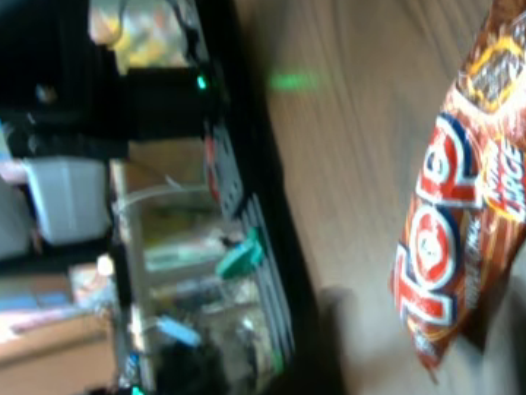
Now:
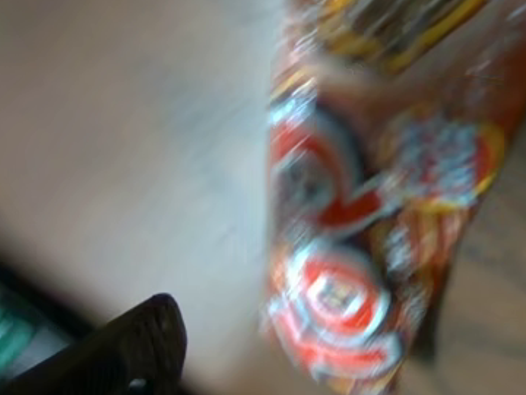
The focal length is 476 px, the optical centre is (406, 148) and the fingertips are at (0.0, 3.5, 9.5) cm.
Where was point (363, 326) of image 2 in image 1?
[435, 278]
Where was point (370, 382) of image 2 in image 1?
[426, 328]
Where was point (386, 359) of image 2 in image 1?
[441, 316]
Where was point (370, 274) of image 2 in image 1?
[451, 240]
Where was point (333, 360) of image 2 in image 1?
[414, 297]
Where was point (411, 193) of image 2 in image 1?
[491, 196]
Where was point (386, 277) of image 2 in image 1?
[460, 249]
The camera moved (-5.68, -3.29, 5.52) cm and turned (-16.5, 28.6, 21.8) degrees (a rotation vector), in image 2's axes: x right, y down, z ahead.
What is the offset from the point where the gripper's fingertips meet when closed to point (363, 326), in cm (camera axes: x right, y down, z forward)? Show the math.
In image 1: (435, 278)
Lens distortion: small
Without the rotation = (435, 278) rotated by (16.5, -28.6, -21.8) degrees = (215, 169)
Disparity in y = 169 - 326 = -157 px
Pixels from centre = 169 - 148 = 21 px
Depth = (focal length · move down - pixels from centre · move ahead) / disparity = (476 · (-3.29) - 21 · 5.52) / (-157) = (-1566.04 - 115.92) / (-157) = -1681.96 / (-157) = 10.7 cm
Right of the camera = (x - centre x) · depth / focal length = (363 - 406) · 10.7 / 476 = -1.0 cm
Down from the camera = (y - centre y) · depth / focal length = (326 - 148) · 10.7 / 476 = 4.0 cm
Offset = (right, down, depth) - fingertips = (-1.0, 4.0, 10.7) - (0.0, 3.5, 9.5) = (-1.0, 0.5, 1.2) cm
Would the fingertips close on that exact spot? maybe
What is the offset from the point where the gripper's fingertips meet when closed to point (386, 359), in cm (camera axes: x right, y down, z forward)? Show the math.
In image 1: (441, 316)
Lens distortion: small
Without the rotation = (441, 316) rotated by (16.5, -28.6, -21.8) degrees = (237, 200)
Disparity in y = 200 - 359 = -159 px
Pixels from centre = 200 - 148 = 52 px
Depth = (focal length · move down - pixels from centre · move ahead) / disparity = (476 · (-3.29) - 52 · 5.52) / (-159) = (-1566.04 - 287.04) / (-159) = -1853.08 / (-159) = 11.7 cm
Right of the camera = (x - centre x) · depth / focal length = (386 - 406) · 11.7 / 476 = -0.5 cm
Down from the camera = (y - centre y) · depth / focal length = (359 - 148) · 11.7 / 476 = 5.2 cm
Offset = (right, down, depth) - fingertips = (-0.5, 5.2, 11.7) - (0.0, 3.5, 9.5) = (-0.5, 1.7, 2.2) cm
Would the fingertips close on that exact spot? no
